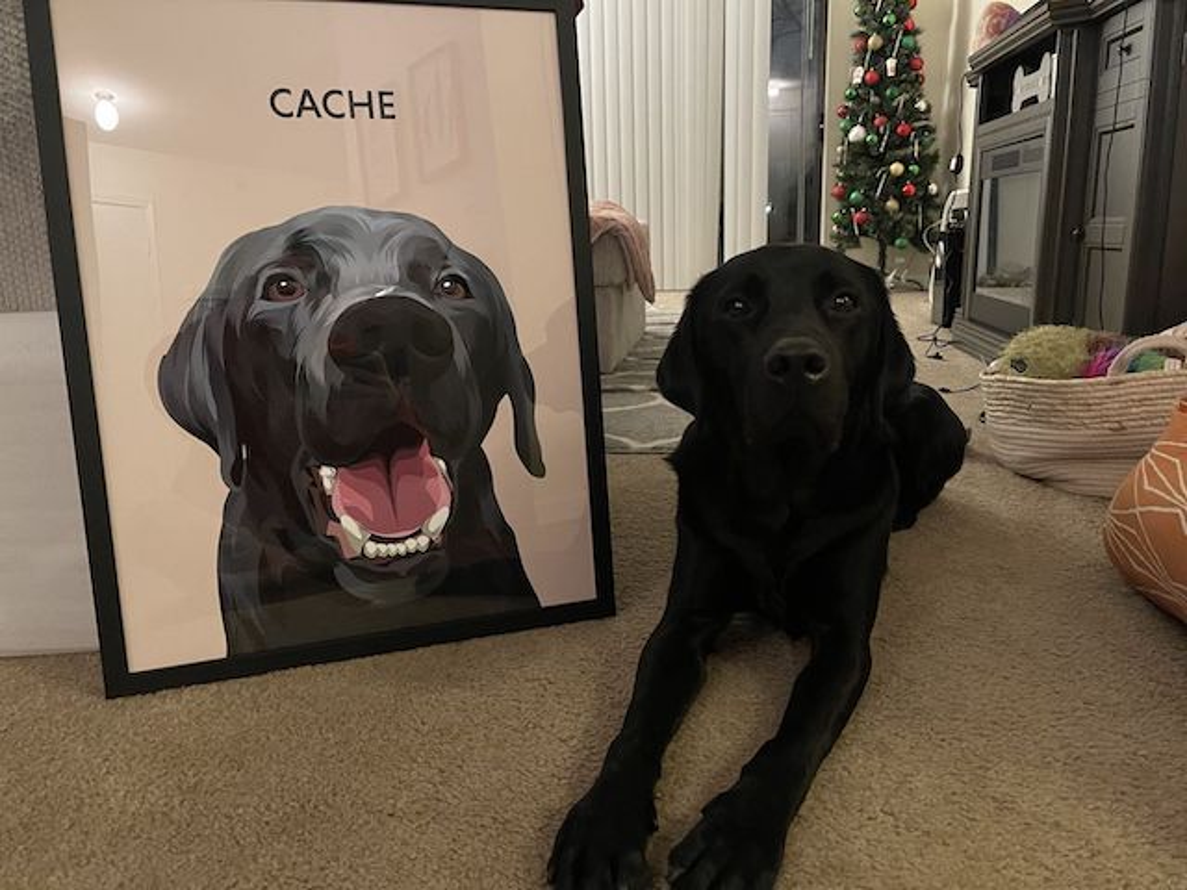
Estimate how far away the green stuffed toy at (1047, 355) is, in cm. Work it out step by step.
Edges: (1003, 347), (1092, 355)
Physical size ~ 19.0 cm
Apparent size = sqrt((1092 - 1003)**2 + (355 - 347)**2) = 89 px
Focal length ~ 930 px
Depth = focal length * physical size / apparent size = 930 * 19.0 / 89 = 198.5 cm
